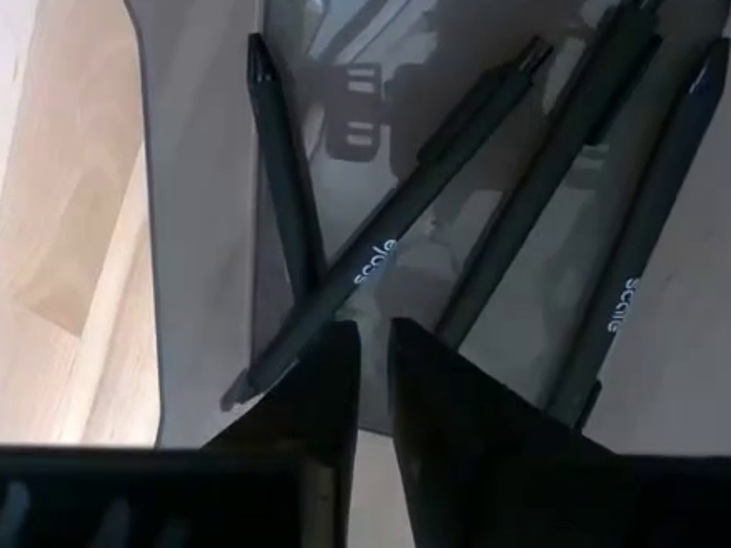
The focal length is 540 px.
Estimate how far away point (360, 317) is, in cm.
19.3
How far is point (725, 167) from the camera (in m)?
0.145
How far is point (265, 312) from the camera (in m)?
0.200
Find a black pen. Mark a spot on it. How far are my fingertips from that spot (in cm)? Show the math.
Where the fingertips would meet: at (371, 347), depth ≈ 11.0 cm
Black pen: at (480, 112), depth ≈ 15.5 cm
Forward = object depth − fingertip depth = 15.5 − 11.0 = 4.5 cm
Right of the fingertips ≈ 3.6 cm
Down from the fingertips ≈ -6.0 cm
Distance = √(forward² + right² + down²) = √(4.5² + 3.6² + (-6.0)²) = 8.3 cm
